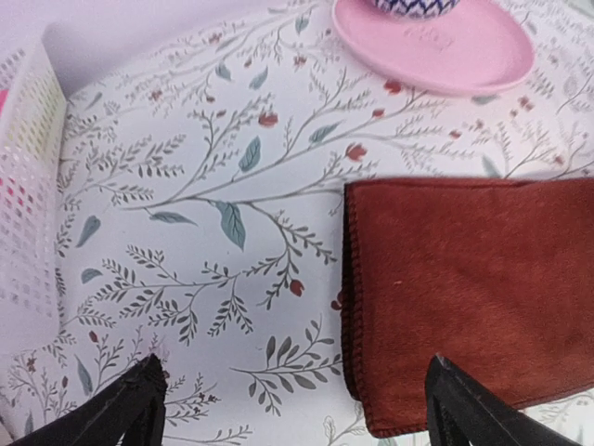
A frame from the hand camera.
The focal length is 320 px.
depth to the spot at 78,327	0.193m
larger camera distance the spot at 309,287 or the spot at 306,38	the spot at 306,38
the spot at 538,357 distance from viewpoint	0.136m
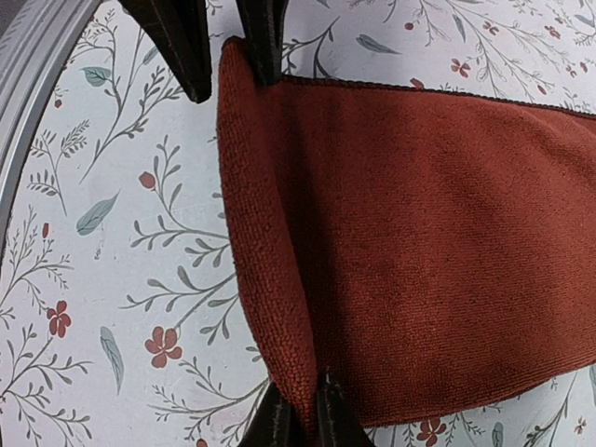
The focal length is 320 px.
depth to the spot at 160,265	0.130m
larger camera distance the spot at 139,156 or the spot at 114,47	the spot at 114,47
the spot at 320,179 distance from viewpoint	0.129m
